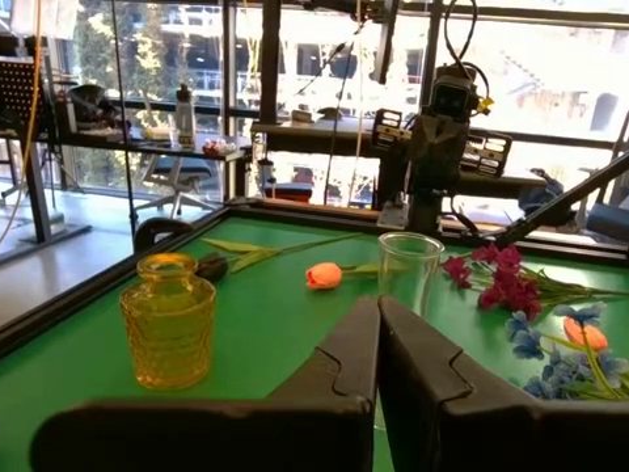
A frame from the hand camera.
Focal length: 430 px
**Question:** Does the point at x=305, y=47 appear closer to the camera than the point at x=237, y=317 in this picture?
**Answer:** nope

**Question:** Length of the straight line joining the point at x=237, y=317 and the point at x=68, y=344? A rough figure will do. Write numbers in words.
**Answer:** sixteen centimetres

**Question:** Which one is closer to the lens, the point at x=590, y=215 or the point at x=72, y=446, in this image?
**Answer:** the point at x=72, y=446

